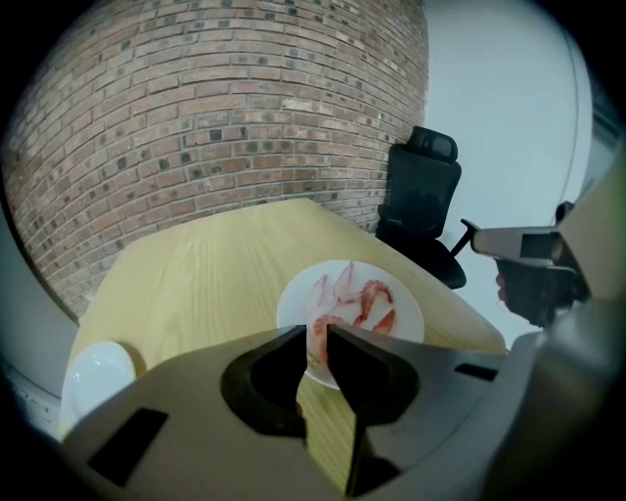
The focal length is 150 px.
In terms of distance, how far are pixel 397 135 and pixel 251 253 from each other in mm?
1090

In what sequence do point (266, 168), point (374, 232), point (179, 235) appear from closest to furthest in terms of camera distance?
point (179, 235)
point (266, 168)
point (374, 232)

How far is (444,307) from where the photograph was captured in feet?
0.495

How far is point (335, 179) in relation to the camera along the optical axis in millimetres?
716

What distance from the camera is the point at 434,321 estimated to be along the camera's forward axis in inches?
5.41

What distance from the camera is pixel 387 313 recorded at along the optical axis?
14.5 cm

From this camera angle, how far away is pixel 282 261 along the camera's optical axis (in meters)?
0.223

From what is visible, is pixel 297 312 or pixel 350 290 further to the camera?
pixel 350 290

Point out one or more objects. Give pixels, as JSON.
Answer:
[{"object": "rough brick wall", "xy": [215, 117]}]

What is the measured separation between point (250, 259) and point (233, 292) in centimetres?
6.6

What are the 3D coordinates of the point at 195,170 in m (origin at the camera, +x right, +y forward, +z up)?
(-0.436, 0.409, 0.300)

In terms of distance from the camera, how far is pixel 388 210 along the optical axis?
2.192 feet

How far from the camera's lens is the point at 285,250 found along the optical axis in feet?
0.814

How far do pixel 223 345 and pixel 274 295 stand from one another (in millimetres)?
107

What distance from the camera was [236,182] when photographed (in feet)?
1.678

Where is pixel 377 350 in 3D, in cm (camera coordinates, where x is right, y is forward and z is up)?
(3.1, 6.1, -4.8)

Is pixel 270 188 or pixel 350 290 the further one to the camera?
pixel 270 188

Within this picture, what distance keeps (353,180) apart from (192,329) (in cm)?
89.2
